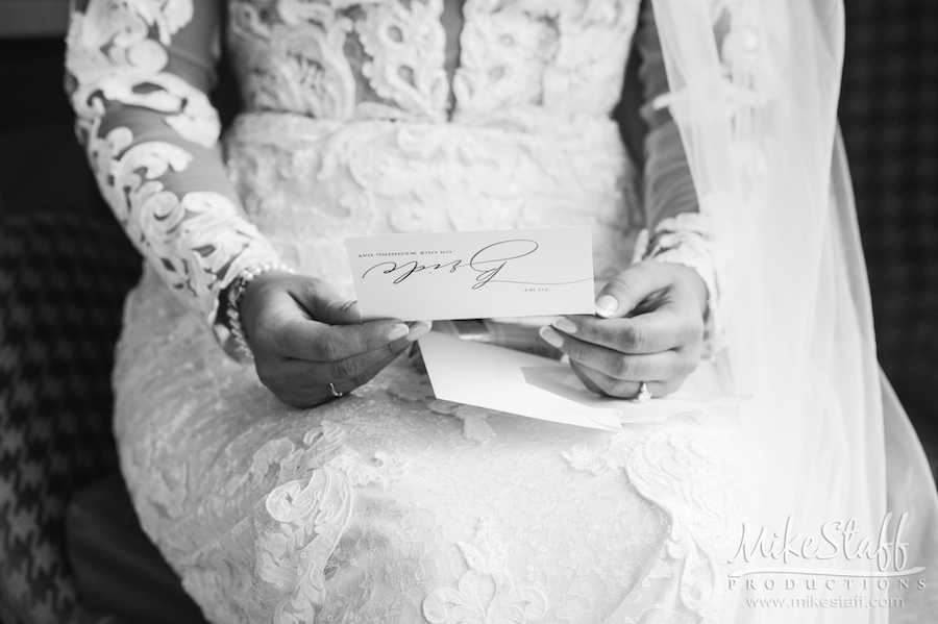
the folded paper located at (474,274) observed depth: 628 mm
the folded paper located at (474,274) estimated length: 129 mm
